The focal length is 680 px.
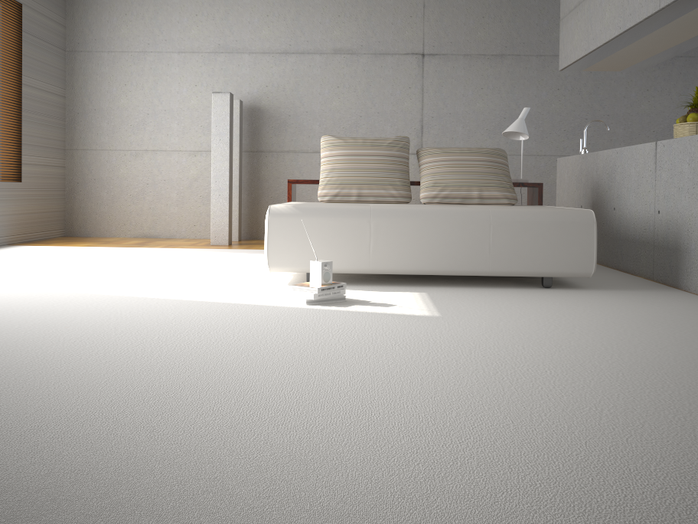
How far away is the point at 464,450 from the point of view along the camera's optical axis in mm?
1674

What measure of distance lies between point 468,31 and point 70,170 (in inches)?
206

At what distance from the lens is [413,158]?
27.1 feet

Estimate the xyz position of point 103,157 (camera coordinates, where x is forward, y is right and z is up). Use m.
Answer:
(8.35, -3.06, 1.30)

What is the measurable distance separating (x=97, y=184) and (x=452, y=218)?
5.58m

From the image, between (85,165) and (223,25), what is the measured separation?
8.04 ft

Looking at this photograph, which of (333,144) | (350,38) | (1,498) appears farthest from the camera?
(350,38)

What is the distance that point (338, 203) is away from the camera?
216 inches

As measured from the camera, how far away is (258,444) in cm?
169

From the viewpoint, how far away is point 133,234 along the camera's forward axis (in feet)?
27.7

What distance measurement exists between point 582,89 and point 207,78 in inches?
181

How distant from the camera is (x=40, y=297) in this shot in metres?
3.81

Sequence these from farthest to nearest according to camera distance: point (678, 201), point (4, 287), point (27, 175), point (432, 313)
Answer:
point (27, 175)
point (678, 201)
point (4, 287)
point (432, 313)

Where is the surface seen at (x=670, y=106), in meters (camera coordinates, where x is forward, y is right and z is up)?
(8.15, 3.91, 1.90)

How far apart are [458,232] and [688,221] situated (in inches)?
59.3

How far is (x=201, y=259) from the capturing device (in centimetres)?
599

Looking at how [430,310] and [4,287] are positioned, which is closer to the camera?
[430,310]

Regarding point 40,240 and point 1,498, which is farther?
point 40,240

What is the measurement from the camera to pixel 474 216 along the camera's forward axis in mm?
4368

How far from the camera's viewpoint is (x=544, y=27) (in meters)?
8.08

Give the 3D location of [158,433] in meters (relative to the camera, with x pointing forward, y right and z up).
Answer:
(1.75, -0.48, -0.43)

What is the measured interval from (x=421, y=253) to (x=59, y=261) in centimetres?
314

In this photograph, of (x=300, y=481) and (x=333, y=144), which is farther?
(x=333, y=144)
